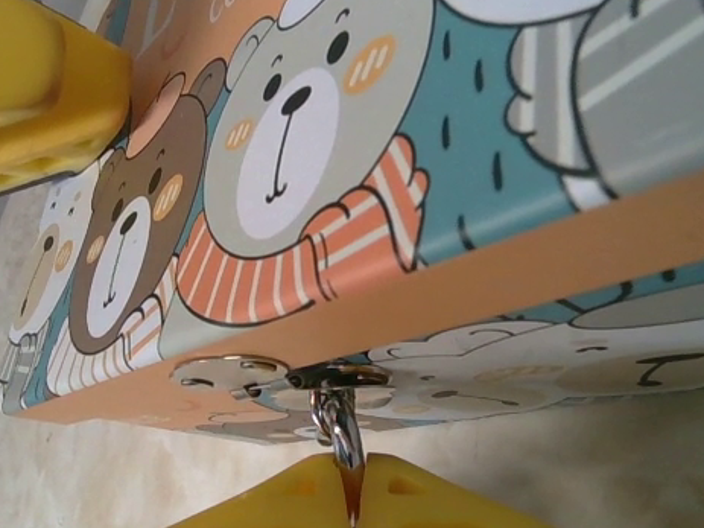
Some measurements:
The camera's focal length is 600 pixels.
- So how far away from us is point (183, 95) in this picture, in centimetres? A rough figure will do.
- 11 centimetres.
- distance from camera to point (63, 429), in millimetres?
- 300 millimetres.
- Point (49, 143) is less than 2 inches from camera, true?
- No.
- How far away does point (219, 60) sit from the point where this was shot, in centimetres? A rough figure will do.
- 10 centimetres.
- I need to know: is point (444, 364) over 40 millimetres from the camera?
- Yes.
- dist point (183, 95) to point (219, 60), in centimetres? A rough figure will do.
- 1 centimetre.
